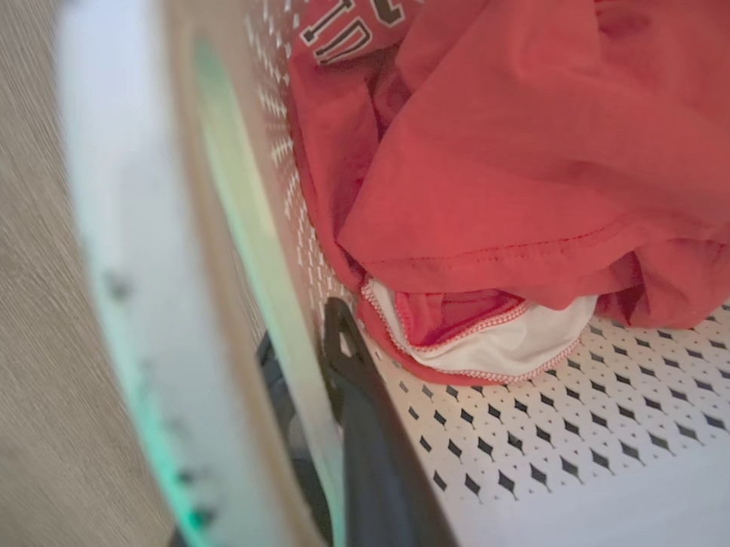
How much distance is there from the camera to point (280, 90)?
4.58 inches

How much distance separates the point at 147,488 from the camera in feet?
1.294

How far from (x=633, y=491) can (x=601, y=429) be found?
0.077ft

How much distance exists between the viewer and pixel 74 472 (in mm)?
366

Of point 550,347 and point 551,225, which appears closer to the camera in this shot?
point 551,225

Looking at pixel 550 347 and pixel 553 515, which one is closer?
pixel 553 515

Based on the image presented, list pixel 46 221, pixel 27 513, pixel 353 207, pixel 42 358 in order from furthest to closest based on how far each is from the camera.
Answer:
pixel 27 513 > pixel 42 358 > pixel 46 221 > pixel 353 207

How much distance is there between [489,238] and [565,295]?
44mm

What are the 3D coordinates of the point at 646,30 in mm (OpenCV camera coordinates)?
(88, -76, 118)

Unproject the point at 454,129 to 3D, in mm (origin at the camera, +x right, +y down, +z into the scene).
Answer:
(27, -44, 116)

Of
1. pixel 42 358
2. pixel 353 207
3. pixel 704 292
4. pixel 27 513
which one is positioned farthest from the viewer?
pixel 27 513

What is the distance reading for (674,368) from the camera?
18.0cm

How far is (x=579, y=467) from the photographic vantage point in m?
0.153

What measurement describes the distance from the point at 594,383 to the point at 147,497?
46.2 centimetres

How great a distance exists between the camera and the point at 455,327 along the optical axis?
163 millimetres

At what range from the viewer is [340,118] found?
0.453ft

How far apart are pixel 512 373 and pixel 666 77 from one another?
0.122 metres

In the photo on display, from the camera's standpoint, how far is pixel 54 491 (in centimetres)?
37.1

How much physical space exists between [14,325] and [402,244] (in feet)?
1.201

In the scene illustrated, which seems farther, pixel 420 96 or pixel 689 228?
pixel 689 228

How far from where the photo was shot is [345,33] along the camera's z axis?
12.3 cm

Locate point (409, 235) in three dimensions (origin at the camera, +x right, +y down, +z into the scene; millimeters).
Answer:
(16, -14, 137)

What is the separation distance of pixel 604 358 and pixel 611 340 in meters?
0.012
